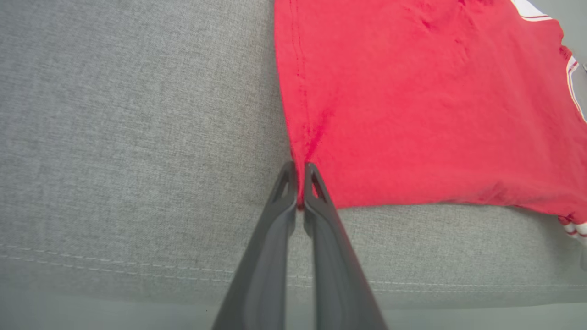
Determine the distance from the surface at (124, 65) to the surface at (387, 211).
~193 mm
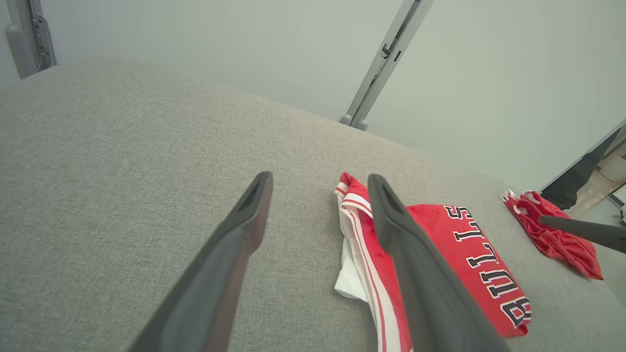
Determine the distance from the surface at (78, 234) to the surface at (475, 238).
~404 mm
